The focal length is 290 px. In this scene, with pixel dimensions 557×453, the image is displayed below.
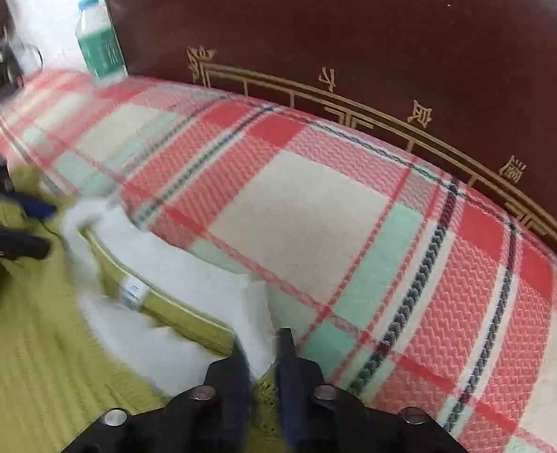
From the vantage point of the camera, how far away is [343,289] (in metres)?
0.142

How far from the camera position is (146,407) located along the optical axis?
9.8 centimetres

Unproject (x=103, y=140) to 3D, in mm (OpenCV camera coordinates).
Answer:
(-170, -91, 239)

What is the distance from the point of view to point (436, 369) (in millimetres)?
114

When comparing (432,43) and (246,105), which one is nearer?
(432,43)

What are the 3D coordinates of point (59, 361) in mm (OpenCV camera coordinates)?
(-121, 71, 112)

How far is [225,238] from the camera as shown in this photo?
0.161 metres

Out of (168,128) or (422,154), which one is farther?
(168,128)

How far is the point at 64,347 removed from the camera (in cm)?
11.7

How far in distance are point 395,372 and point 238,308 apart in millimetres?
80

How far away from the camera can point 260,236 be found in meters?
0.162

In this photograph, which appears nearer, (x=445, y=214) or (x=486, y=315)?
(x=486, y=315)

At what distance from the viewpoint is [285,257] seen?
153 mm

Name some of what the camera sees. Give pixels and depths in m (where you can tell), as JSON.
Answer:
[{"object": "water bottle", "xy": [100, 47]}, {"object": "dark brown headboard", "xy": [357, 28], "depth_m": 0.157}, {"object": "plaid cover", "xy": [310, 215], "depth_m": 0.170}]

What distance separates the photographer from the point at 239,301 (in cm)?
12.6

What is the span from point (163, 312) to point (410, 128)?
196 mm

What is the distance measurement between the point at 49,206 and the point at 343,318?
0.227m

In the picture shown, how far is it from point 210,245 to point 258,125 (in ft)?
0.388
